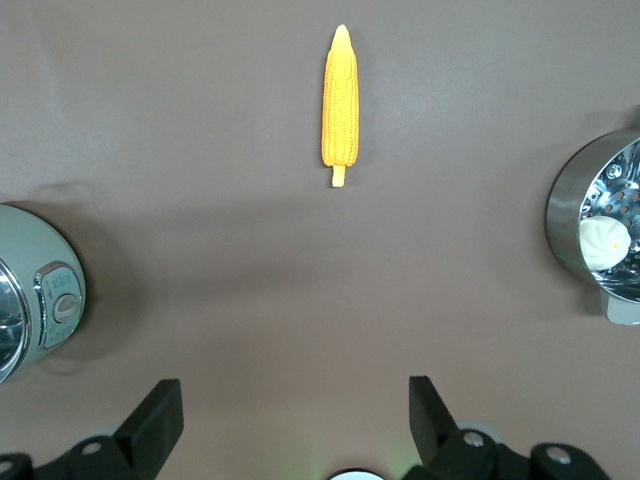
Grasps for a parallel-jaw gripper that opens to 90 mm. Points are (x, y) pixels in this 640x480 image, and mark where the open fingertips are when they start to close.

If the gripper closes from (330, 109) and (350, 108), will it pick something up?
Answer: No

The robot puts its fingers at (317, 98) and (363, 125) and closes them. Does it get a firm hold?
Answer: Yes

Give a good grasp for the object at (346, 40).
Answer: [[316, 109], [364, 108]]

